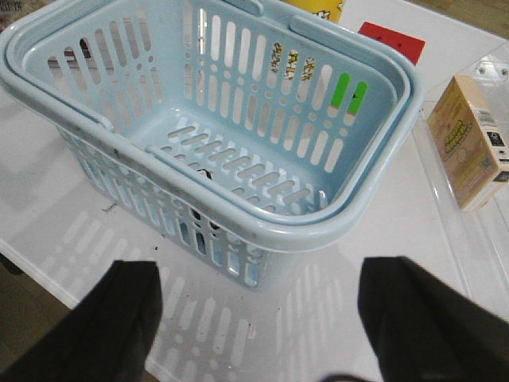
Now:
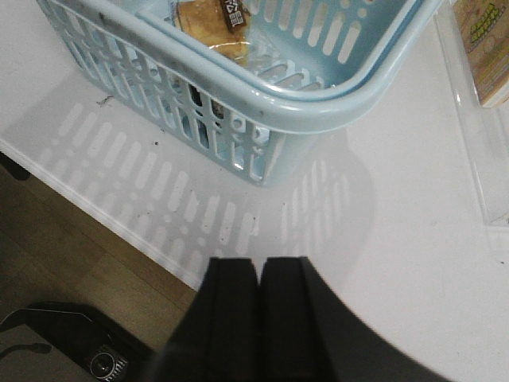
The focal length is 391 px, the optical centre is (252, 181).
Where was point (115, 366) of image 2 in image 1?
out of view
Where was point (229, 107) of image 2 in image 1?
[225, 228]
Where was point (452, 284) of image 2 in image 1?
out of view
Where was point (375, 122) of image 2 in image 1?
[363, 226]
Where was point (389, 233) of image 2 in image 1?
hidden
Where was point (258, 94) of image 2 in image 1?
[251, 219]
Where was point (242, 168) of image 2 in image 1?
[237, 273]
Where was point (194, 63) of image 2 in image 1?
[195, 192]
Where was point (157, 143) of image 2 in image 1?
[156, 248]
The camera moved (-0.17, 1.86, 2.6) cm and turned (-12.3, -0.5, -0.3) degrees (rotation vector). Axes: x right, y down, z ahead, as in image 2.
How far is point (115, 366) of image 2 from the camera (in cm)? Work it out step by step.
In image 1: out of view, so can't triangulate
Estimated depth ≈ 106.8 cm
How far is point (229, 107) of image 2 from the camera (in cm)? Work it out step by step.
In image 1: (225, 228)
Lens distortion: small
Corrected for the turn = (225, 228) rotated by (12.3, 0.5, 0.3) degrees = (228, 144)
Shift in y = 144 - 107 = 37 px
Pixels from centre = 144 - 181 = -37 px
Depth = (focal length × move down - pixels from centre × move ahead) / shift = (391 × 1.86 - (-37) × 2.6) / 37 = (727.26 - (-96.2)) / 37 = 823.46 / 37 = 22.3 cm
